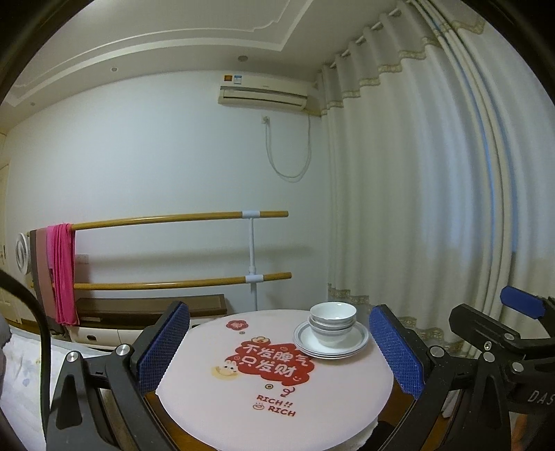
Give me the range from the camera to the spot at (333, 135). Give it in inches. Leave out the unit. 71.4
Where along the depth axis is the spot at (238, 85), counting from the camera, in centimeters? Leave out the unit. 181.6
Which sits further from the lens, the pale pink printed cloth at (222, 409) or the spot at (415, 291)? spot at (415, 291)
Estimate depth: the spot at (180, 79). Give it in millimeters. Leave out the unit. 1621
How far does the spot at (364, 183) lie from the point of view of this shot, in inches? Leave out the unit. 61.3
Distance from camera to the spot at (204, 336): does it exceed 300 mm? Yep.
